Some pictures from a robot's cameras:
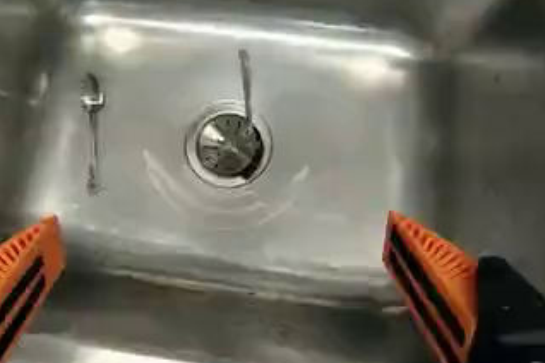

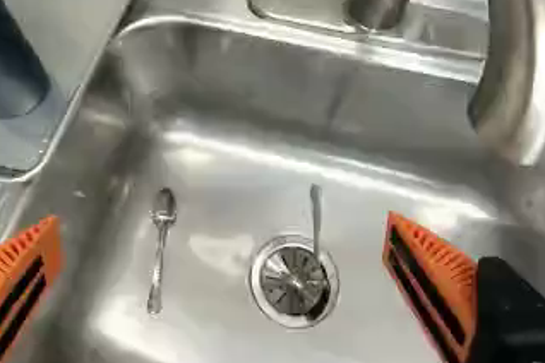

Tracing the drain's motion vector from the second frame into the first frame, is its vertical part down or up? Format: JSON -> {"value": "up"}
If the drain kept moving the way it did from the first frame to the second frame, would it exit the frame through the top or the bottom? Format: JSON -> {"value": "the bottom"}
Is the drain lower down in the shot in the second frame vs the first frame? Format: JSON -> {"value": "yes"}
